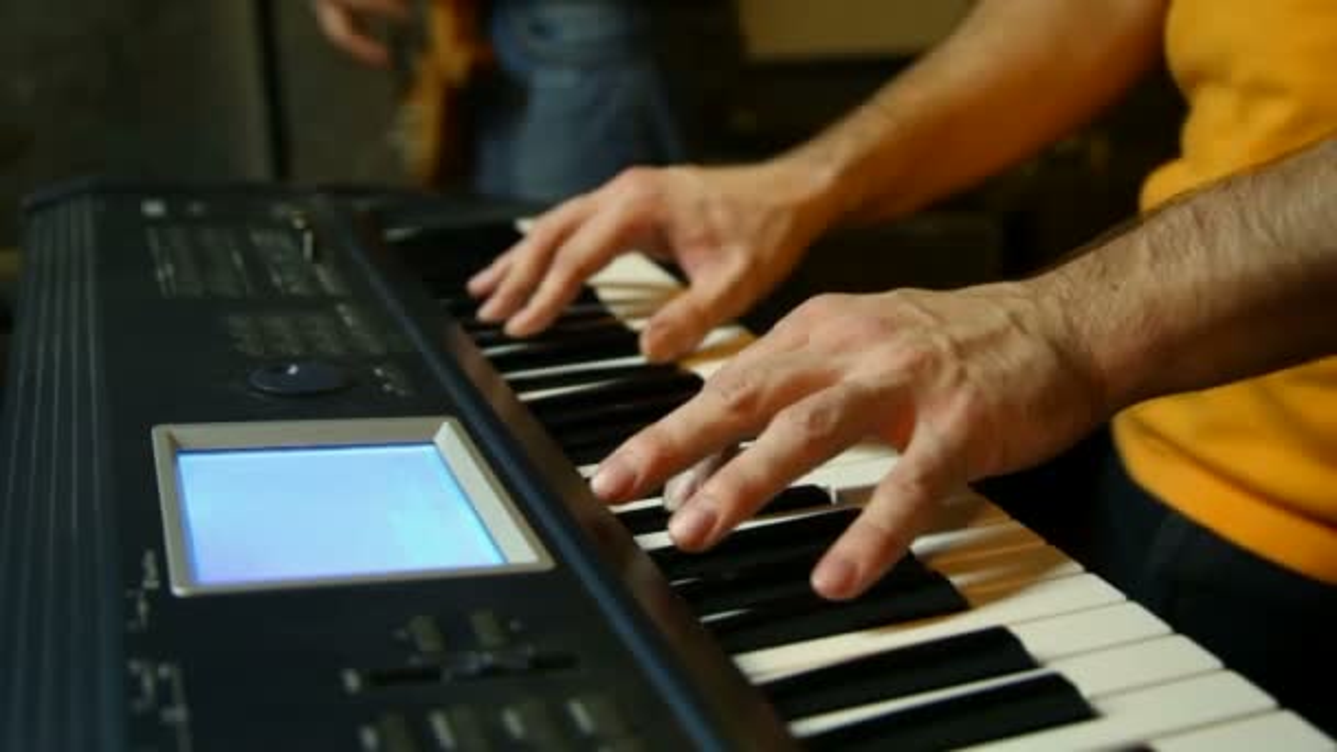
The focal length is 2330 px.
the white piano key seen at (1076, 671) overall length ... 5.3 inches.
the white piano key seen at (1076, 671) physical width ... 0.8 inches.
the white piano key seen at (1076, 671) depth value ... 28.8 inches.
physical length of the panel button seen at (300, 379) ... 1.5 inches.
the lcd display screen seen at (326, 513) to the white piano key seen at (1076, 671) straight line ... 10.3 inches.
